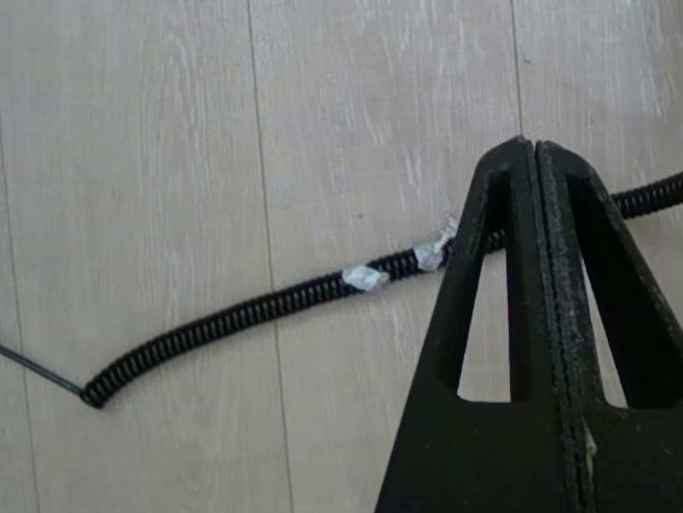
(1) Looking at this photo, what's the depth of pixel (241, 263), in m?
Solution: 0.646
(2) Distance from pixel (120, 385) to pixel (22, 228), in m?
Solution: 0.148
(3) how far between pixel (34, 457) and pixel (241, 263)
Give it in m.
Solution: 0.231
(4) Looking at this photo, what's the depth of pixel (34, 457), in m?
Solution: 0.687
